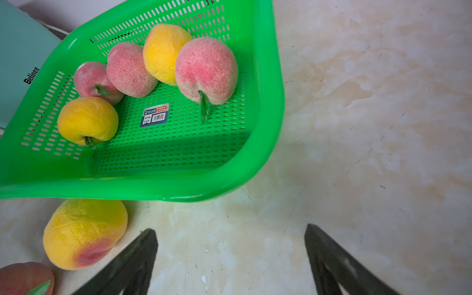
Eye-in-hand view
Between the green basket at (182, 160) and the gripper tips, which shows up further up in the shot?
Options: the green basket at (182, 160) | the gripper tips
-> the green basket at (182, 160)
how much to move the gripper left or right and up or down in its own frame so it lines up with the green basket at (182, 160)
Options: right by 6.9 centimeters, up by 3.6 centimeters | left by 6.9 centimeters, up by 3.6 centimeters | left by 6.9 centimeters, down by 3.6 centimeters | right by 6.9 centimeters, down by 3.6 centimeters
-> left by 6.9 centimeters, down by 3.6 centimeters
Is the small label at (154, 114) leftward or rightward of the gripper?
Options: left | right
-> left
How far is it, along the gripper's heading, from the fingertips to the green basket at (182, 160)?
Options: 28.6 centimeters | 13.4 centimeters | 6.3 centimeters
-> 13.4 centimeters
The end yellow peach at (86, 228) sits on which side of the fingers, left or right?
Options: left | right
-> left
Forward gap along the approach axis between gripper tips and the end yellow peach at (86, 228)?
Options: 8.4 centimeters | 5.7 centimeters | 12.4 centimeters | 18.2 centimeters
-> 5.7 centimeters
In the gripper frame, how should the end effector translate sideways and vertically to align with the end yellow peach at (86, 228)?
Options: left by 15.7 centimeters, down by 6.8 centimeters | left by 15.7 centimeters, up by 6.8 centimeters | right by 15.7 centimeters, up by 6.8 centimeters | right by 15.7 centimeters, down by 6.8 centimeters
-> left by 15.7 centimeters, down by 6.8 centimeters
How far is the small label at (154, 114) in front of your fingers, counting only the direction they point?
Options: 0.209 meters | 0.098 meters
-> 0.209 meters
